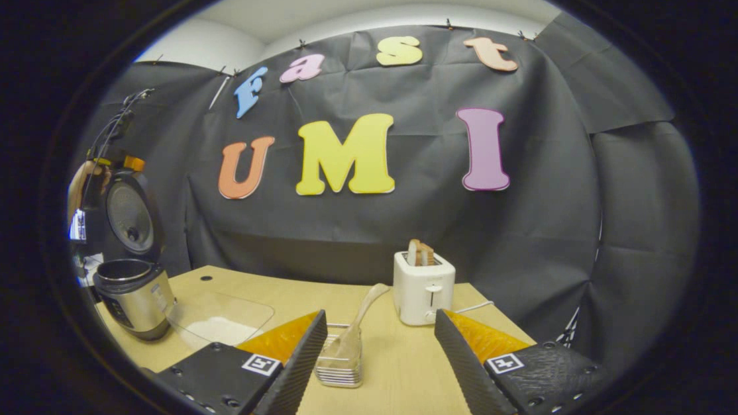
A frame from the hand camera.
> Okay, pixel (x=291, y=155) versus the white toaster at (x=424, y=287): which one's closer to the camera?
The white toaster at (x=424, y=287)
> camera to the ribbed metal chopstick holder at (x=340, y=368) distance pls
About 210 mm
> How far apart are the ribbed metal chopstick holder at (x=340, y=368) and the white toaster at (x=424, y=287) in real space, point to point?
About 258 mm
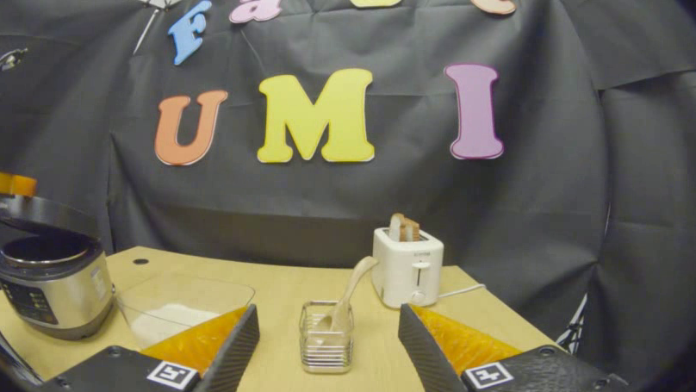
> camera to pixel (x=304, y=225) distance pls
About 802 mm
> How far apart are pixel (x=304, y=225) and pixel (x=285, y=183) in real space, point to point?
About 150 mm
